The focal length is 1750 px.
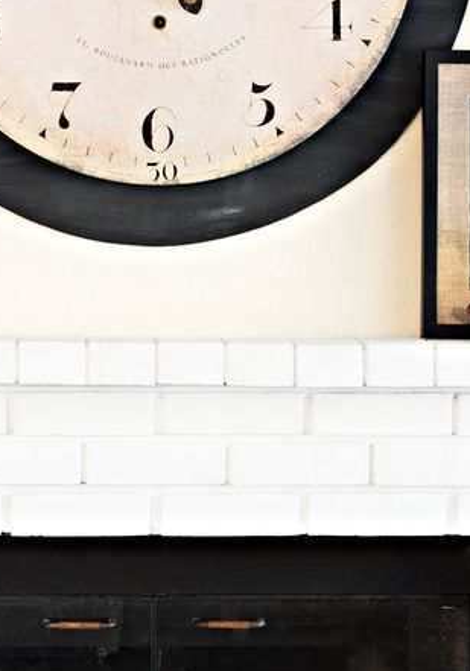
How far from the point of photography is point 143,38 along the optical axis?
8.34 feet

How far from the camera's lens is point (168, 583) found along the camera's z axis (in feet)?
8.27

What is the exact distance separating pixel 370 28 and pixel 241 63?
0.19 metres

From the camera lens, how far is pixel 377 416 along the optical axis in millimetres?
2487

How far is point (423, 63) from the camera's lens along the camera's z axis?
2.56 metres

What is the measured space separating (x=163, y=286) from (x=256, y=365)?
0.24 meters

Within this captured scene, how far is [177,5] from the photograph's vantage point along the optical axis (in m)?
2.54

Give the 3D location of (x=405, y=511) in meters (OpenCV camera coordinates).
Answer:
(0.24, 0.25, 2.50)

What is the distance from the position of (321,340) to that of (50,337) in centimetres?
39

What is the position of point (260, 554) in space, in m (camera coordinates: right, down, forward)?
(0.04, 0.32, 2.53)

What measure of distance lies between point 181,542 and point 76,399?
264 millimetres

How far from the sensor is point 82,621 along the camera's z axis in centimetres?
253

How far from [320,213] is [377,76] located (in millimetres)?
216

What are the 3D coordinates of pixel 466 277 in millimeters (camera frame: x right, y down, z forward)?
(335, -84, 2561)

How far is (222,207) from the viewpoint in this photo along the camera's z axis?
256 cm

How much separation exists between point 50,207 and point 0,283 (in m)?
0.13

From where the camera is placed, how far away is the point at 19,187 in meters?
2.54

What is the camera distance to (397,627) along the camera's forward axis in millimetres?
2571
